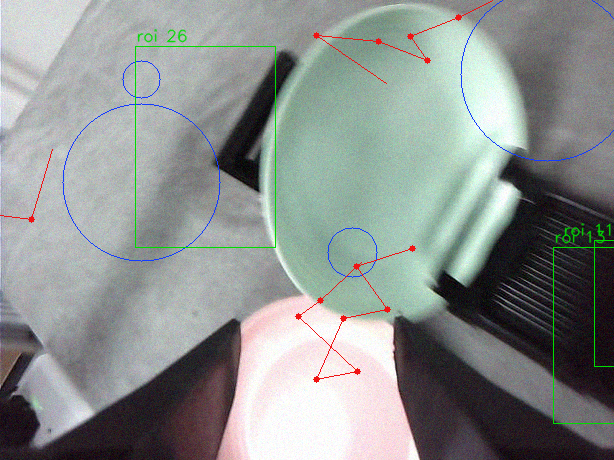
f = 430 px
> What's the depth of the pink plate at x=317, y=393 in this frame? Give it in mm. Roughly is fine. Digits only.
352
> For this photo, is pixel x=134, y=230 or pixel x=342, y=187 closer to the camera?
pixel x=342, y=187
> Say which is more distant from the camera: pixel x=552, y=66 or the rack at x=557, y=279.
pixel x=552, y=66
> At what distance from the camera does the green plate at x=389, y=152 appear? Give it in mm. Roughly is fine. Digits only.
290
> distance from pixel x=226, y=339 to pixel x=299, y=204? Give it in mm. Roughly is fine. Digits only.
162
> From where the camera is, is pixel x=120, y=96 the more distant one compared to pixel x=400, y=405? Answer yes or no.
yes
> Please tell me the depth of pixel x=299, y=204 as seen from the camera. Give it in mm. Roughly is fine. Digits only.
262
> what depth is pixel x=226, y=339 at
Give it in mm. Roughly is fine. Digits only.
106
